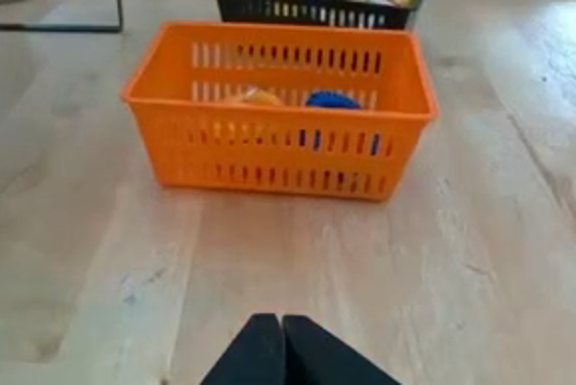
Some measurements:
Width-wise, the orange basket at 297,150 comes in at 14.9 cm.
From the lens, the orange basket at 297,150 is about 33.1 cm away.
